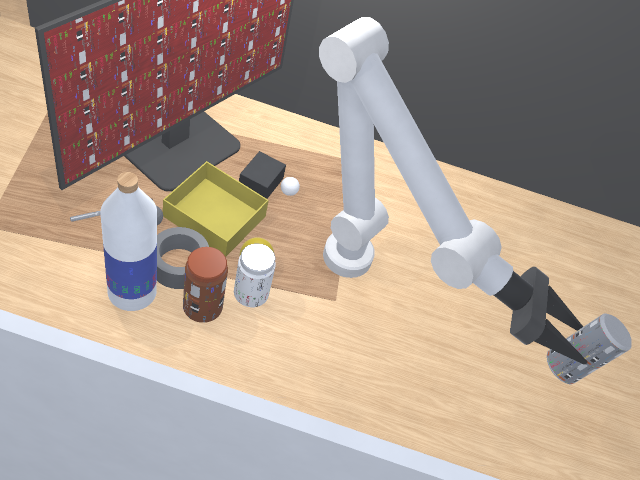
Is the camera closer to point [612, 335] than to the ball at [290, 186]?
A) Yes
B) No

A

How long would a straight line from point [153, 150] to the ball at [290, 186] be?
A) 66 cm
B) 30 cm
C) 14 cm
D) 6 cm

B

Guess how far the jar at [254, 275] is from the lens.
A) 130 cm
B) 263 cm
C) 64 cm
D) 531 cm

A

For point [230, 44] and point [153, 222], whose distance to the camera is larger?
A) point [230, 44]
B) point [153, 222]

A

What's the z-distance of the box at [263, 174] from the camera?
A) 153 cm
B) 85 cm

A

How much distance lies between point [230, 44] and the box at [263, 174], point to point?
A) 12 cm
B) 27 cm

B

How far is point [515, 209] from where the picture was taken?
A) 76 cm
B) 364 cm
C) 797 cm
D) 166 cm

D

